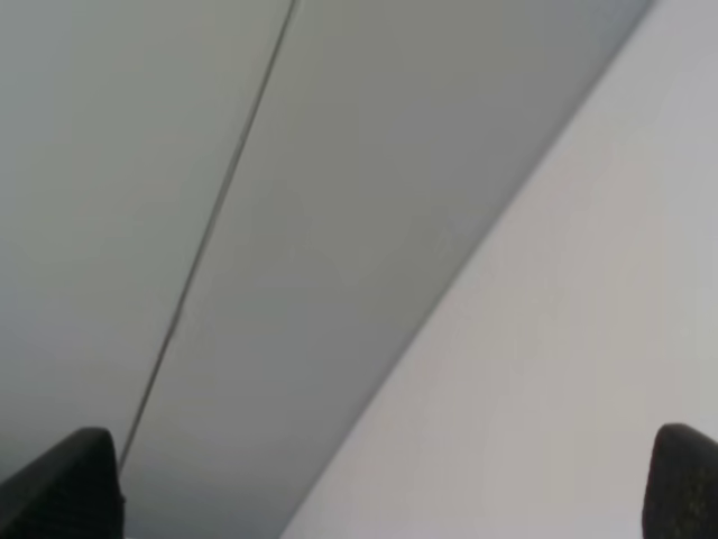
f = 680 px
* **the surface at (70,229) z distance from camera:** 25.9 inches
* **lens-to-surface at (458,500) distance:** 22.9 inches
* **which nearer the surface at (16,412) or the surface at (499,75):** the surface at (499,75)
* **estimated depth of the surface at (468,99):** 25.2 inches
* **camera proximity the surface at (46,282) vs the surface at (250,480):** the surface at (46,282)
